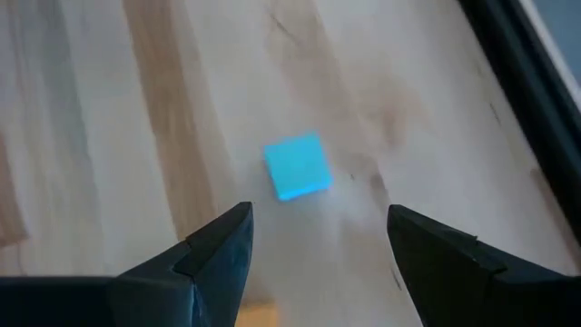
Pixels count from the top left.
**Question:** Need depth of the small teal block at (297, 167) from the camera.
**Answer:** 16.3 centimeters.

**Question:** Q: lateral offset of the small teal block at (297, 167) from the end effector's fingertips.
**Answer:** 1.0 centimeters left.

